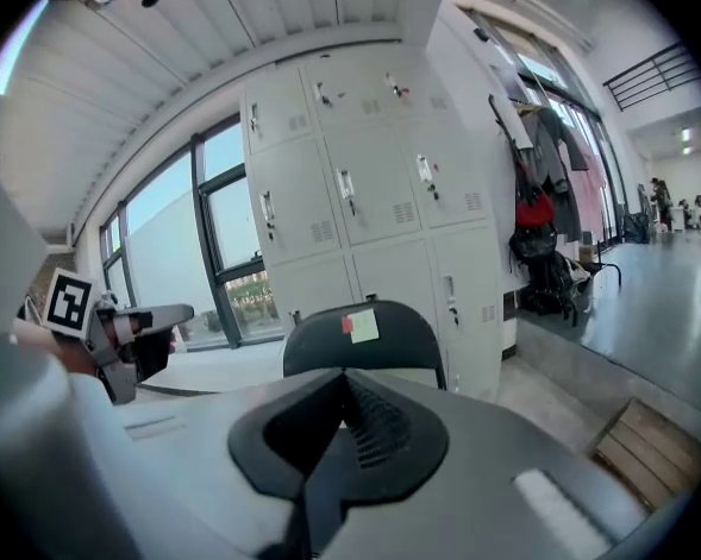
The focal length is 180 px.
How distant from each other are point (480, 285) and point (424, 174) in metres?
0.472

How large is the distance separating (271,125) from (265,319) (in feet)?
4.523

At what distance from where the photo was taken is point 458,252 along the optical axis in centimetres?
60.3

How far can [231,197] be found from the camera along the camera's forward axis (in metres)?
1.299

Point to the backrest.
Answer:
(371, 340)

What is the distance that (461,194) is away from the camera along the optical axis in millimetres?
576

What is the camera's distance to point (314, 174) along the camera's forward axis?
57.3 centimetres

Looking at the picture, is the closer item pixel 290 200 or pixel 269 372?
pixel 290 200

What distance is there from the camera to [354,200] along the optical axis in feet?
1.921

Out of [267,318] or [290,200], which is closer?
[290,200]

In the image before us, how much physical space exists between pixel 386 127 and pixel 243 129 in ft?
1.877

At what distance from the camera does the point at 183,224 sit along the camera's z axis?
1319 millimetres

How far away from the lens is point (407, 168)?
0.568 metres

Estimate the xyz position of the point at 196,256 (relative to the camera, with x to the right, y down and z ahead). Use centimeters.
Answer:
(-141.7, -22.5, 135.2)

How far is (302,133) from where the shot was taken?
0.551 metres

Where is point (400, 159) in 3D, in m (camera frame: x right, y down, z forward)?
(0.180, -0.429, 0.564)

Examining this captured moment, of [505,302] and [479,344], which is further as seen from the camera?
[505,302]

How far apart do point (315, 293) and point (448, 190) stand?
1.996 feet
